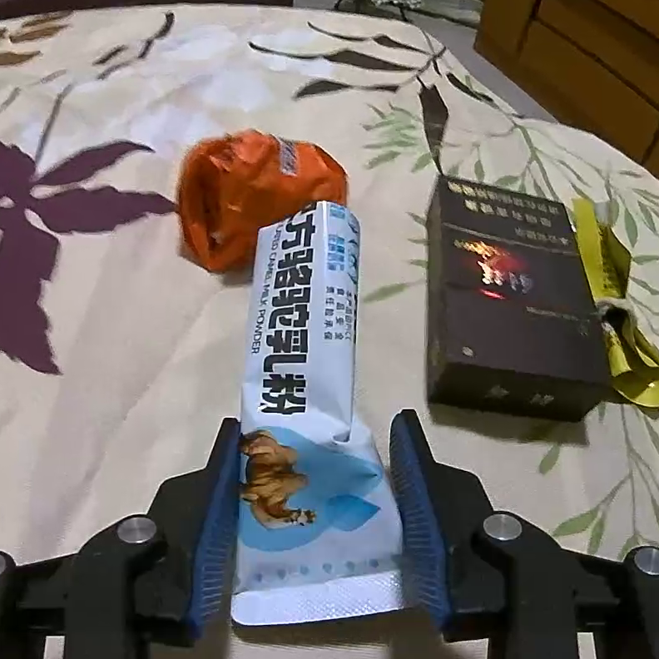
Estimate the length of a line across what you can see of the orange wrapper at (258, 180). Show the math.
Real size ≈ 5.2 cm
Endpoints: (182, 229), (315, 145)
Apparent size = √((315 − 182)² + (229 − 145)²) = 157 px
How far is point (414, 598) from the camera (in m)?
0.09
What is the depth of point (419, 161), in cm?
22.2
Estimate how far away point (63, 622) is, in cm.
6.1
